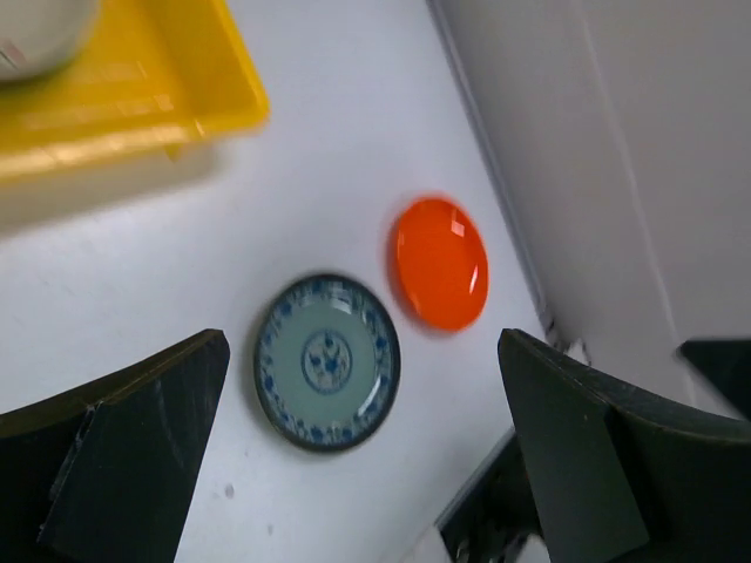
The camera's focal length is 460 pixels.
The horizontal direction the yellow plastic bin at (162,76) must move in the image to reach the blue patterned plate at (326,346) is right.
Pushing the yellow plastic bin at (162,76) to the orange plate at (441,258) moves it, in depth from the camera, farther
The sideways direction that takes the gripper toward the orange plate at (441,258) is right.
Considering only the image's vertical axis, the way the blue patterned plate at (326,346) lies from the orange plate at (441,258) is down.
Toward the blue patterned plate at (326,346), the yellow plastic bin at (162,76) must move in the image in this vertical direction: down.
